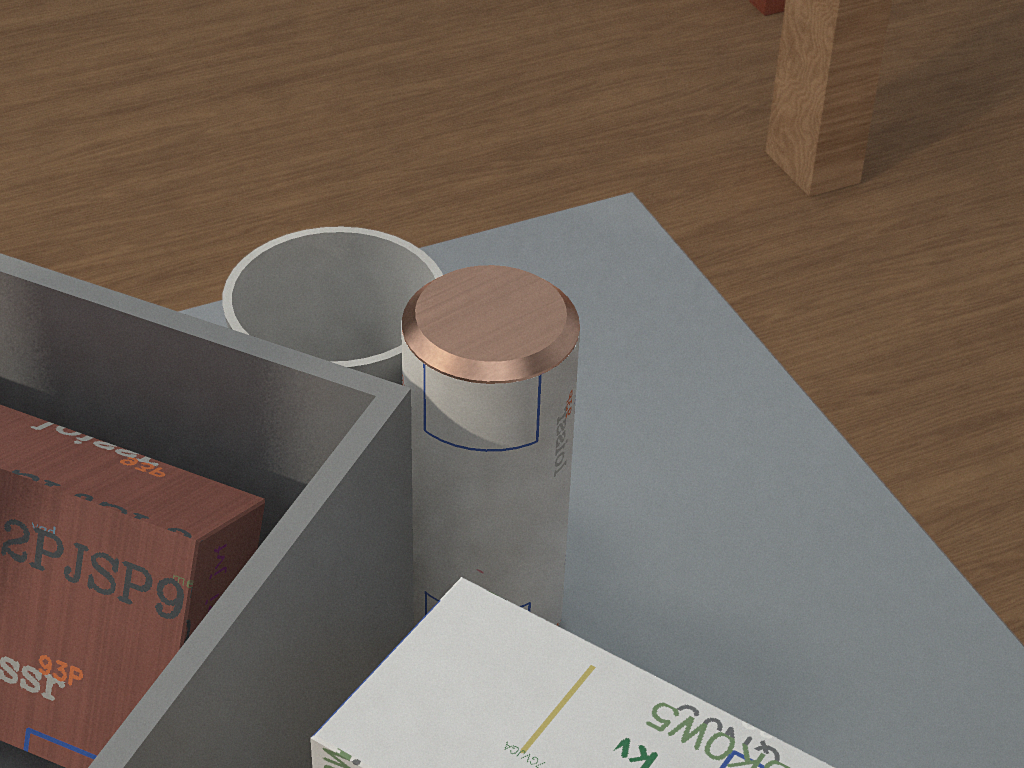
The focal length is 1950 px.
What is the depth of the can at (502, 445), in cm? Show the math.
True span ≈ 4.9 cm
Endpoints: (412, 446), (572, 445)
Span in the image = √((572 - 412)² + (446 - 445)²) = 160 px
Distance = focal length · true span / span in the image = 1950 · 4.9 / 160 = 59.7 cm
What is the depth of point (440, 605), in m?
0.463
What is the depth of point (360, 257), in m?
0.654
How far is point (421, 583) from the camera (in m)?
0.631
